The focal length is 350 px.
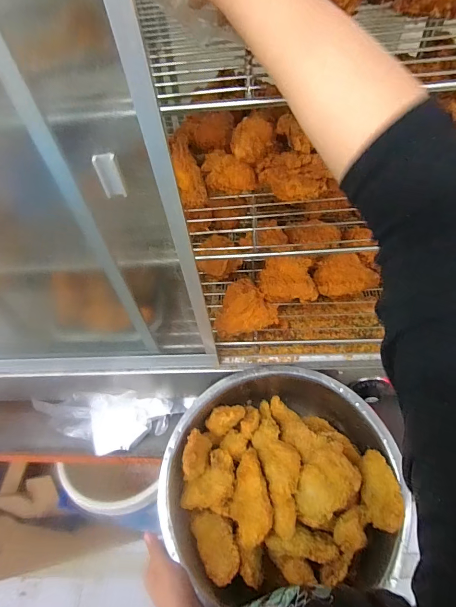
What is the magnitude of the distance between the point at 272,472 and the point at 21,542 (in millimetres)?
1422

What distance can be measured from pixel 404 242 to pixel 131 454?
24.62 inches

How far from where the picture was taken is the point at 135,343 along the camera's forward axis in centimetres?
53.4

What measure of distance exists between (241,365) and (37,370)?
357 mm

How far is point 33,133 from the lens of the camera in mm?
266

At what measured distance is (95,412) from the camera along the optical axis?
67.9 centimetres

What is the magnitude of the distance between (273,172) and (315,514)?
474 millimetres

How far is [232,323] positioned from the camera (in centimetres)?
54.4

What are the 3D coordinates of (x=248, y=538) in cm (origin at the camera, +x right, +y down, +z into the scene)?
(2.9, 32.7, 48.4)

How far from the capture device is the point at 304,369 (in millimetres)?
567

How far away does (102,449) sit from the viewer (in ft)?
2.145

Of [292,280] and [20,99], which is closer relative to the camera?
[20,99]

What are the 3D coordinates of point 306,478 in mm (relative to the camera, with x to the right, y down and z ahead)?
(111, 249, 495)

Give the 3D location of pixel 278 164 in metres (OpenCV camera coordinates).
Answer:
(0.067, -0.185, 0.464)

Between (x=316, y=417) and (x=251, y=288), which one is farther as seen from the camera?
(x=316, y=417)

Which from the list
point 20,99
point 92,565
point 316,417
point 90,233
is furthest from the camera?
point 92,565

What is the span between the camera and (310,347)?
22.92 inches

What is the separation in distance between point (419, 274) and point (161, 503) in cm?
47.2

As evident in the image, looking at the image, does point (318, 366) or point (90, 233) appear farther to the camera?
point (318, 366)

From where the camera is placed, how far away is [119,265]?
1.350 ft

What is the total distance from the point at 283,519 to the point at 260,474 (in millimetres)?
63

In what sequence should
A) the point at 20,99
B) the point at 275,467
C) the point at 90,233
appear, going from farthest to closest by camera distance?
1. the point at 275,467
2. the point at 90,233
3. the point at 20,99

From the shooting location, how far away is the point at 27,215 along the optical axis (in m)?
0.644
